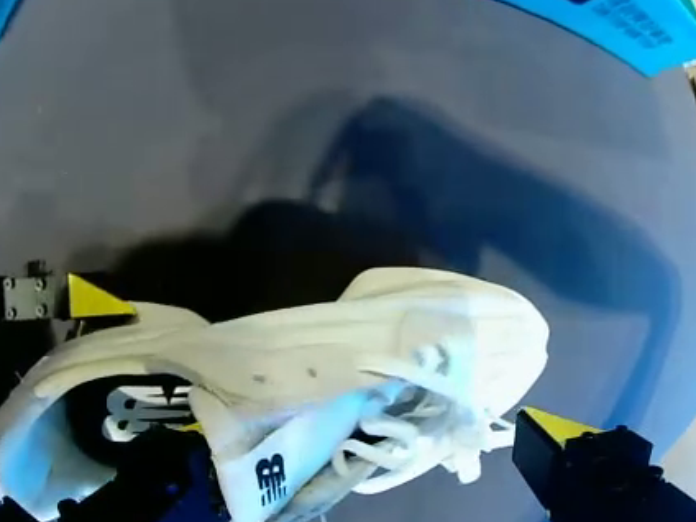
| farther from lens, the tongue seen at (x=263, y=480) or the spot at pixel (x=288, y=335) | the spot at pixel (x=288, y=335) |
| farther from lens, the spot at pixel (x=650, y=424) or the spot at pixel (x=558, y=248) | the spot at pixel (x=650, y=424) |
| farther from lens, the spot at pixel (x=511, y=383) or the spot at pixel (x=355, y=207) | the spot at pixel (x=355, y=207) |
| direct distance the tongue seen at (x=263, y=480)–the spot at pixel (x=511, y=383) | 14.1 centimeters |
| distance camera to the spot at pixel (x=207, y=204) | 18.2 centimeters |
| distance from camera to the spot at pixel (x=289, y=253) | 19.5 centimeters |
